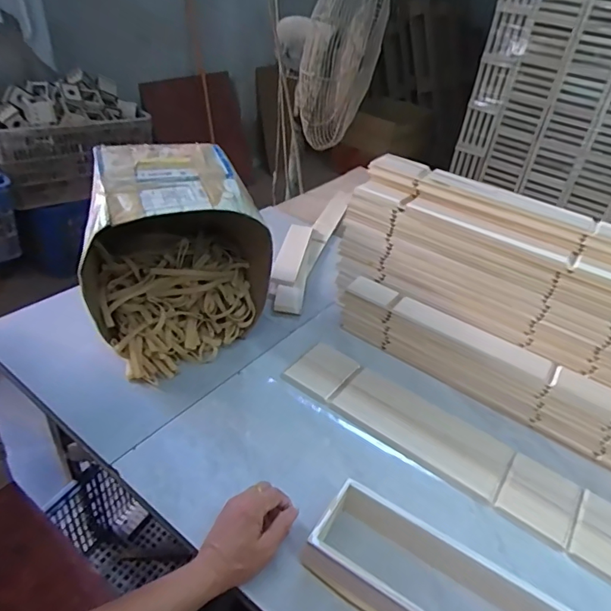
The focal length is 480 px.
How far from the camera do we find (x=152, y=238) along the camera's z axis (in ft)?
2.914

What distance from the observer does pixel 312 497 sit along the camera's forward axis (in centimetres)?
63.0

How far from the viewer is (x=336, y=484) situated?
640 mm

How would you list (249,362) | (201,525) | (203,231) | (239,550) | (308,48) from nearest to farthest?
(239,550)
(201,525)
(249,362)
(203,231)
(308,48)

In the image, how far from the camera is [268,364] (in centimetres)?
83.6

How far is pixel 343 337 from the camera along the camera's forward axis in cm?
92.5

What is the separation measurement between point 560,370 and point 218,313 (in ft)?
1.911

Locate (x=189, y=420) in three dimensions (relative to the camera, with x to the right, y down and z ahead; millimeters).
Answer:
(-179, 177, 736)

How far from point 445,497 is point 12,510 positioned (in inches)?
28.60

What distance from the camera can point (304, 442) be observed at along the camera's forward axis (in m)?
0.690

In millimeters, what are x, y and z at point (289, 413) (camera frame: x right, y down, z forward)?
(-25, 166, 738)

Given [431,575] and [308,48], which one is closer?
[431,575]

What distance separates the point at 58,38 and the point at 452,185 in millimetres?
2074

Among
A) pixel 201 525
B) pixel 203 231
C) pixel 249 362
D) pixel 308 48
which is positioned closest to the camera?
pixel 201 525

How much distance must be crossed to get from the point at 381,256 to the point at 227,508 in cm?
52.6

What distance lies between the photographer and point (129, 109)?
82.57 inches

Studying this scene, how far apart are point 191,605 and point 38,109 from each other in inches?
74.23

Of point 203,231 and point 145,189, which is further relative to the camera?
point 203,231

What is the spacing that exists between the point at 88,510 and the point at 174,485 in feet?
2.209

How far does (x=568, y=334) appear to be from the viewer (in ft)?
2.504

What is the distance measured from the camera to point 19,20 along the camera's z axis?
177.8cm

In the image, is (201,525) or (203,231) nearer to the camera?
(201,525)

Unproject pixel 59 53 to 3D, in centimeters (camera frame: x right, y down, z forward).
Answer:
(-109.3, -111.9, 212.1)
